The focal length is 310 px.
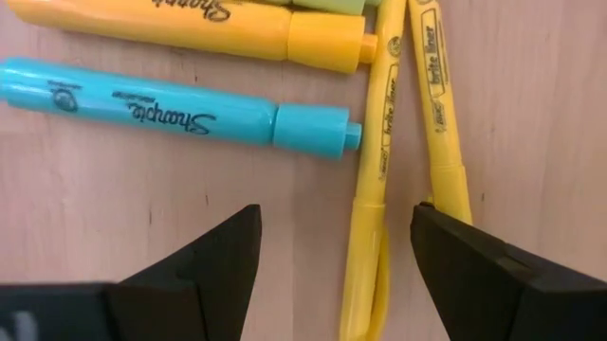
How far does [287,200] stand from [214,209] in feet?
0.094

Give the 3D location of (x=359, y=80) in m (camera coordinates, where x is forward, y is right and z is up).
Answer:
(0.110, 0.021, 0.033)

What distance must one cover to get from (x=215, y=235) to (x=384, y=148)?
0.206 feet

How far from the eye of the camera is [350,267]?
0.363ft

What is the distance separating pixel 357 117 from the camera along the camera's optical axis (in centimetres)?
11.1

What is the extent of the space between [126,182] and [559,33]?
16.8cm

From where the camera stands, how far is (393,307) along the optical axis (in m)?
0.119

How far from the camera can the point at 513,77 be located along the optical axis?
0.108 m

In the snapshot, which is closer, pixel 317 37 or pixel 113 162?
pixel 317 37

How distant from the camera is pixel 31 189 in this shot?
0.119m

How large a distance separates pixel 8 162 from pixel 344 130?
0.131 meters

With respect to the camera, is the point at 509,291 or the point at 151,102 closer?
the point at 509,291

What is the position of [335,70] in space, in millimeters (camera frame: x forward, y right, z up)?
(104, 12, 34)

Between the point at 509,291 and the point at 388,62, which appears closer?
the point at 509,291

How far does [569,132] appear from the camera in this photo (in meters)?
0.109

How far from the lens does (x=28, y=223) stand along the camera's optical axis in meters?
0.121

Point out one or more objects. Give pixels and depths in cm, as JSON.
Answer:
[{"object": "blue marker", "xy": [171, 108], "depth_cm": 10.0}, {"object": "thin yellow marker", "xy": [373, 189], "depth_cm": 10.6}]

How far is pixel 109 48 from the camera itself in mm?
112
